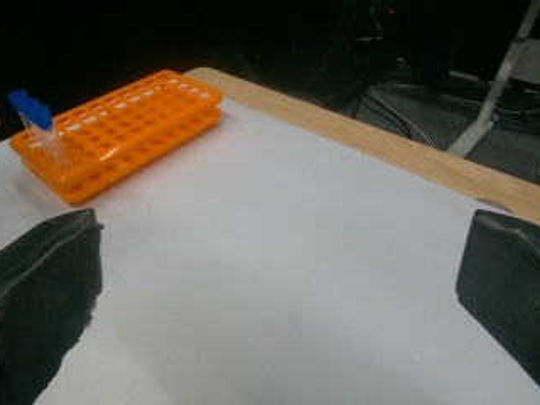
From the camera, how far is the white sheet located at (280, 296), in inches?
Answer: roughly 12.4 in
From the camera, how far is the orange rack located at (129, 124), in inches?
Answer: roughly 17.0 in
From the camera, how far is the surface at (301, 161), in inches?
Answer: roughly 17.8 in
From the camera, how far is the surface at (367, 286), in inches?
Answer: roughly 12.8 in
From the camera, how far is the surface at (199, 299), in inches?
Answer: roughly 12.2 in
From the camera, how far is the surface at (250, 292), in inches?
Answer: roughly 12.4 in
